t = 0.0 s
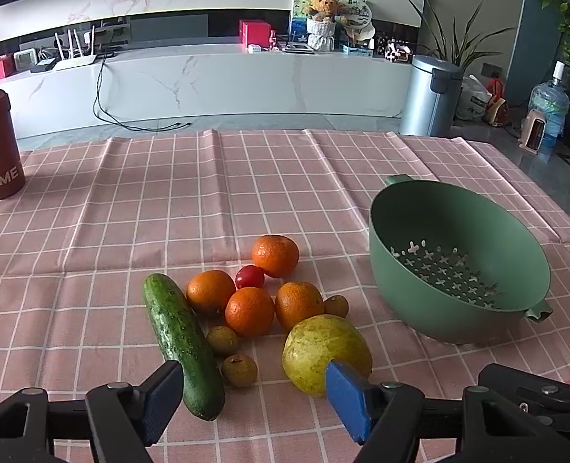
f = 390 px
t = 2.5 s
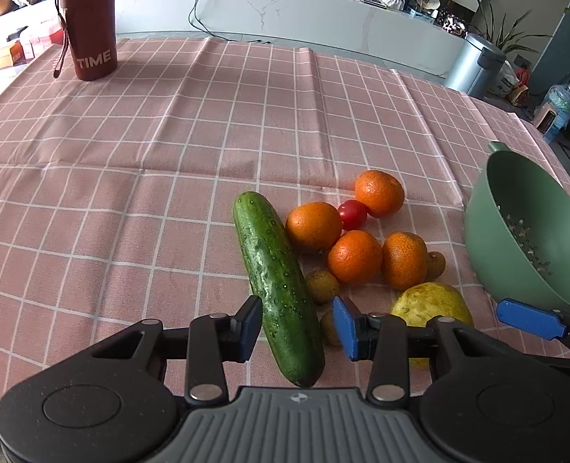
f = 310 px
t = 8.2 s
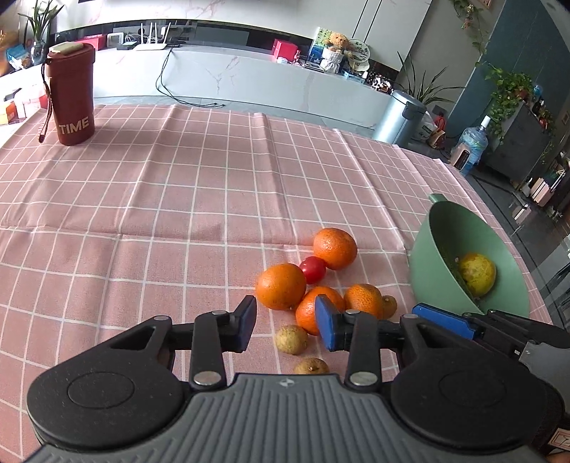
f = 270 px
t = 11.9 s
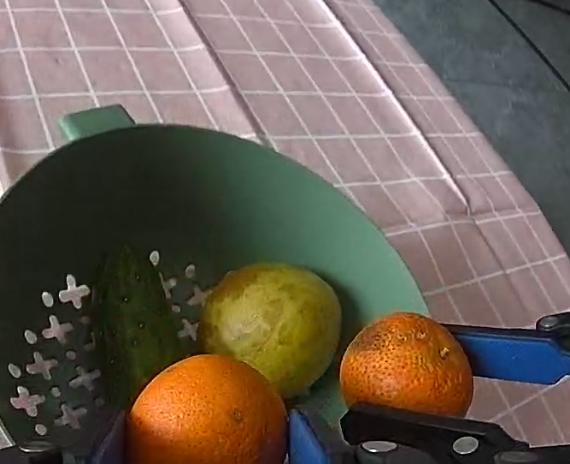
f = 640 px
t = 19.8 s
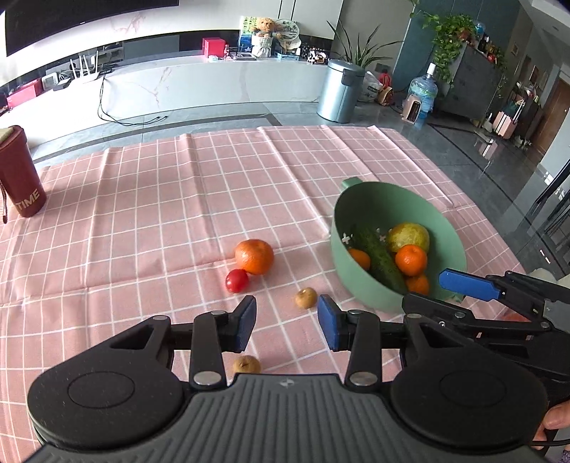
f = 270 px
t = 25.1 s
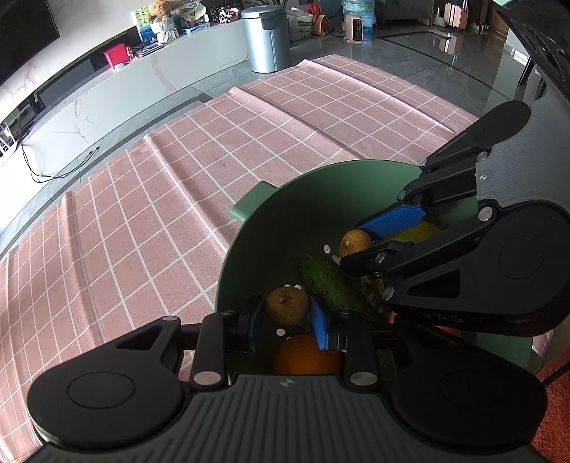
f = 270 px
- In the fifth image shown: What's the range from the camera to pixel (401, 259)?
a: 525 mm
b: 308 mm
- b
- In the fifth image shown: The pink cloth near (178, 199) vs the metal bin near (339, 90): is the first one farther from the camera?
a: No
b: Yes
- a
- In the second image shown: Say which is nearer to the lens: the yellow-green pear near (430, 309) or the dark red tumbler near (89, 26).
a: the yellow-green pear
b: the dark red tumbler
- a
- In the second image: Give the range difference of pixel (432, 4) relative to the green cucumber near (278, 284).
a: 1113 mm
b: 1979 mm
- a
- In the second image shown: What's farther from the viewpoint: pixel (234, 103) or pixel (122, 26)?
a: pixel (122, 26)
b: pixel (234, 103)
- a
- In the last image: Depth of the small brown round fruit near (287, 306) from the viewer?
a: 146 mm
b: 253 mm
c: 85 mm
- a
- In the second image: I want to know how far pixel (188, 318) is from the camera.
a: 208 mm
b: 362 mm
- a
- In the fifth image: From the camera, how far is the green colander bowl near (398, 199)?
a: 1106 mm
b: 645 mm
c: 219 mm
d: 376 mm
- d
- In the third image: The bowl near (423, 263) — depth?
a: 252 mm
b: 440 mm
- a
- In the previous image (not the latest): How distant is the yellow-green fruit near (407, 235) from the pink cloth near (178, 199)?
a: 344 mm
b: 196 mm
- a
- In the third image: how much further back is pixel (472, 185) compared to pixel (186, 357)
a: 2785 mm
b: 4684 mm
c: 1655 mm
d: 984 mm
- c
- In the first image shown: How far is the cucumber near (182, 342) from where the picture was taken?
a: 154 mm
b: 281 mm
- b
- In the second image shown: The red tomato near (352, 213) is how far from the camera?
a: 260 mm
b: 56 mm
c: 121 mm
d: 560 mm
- a
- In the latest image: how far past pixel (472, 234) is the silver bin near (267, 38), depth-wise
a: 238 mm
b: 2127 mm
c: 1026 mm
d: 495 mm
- c
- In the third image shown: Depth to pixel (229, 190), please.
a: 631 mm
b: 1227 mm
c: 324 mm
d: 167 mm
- c
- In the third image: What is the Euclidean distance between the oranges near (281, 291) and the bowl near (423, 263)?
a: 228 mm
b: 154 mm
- b
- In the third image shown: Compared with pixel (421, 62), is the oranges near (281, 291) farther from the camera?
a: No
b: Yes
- a
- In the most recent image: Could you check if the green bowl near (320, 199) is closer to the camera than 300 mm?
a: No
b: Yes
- b
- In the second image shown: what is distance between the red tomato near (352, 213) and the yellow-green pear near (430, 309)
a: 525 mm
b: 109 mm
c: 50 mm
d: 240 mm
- b
